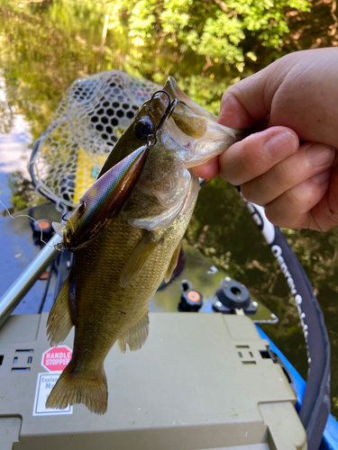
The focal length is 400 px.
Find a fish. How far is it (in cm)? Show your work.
Position in the image: (132, 244)
Opposite edges: (65, 406), (192, 101)
Apparent size = sqrt((192 - 65)^2 + (406 - 101)^2) = 330 px
Real size: about 27.0 cm
Distance from the camera = focal length * real size / apparent size = 400 * 27.0 / 330 = 32.7 cm
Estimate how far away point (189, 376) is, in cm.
38.2
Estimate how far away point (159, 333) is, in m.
0.416
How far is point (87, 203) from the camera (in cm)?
24.8
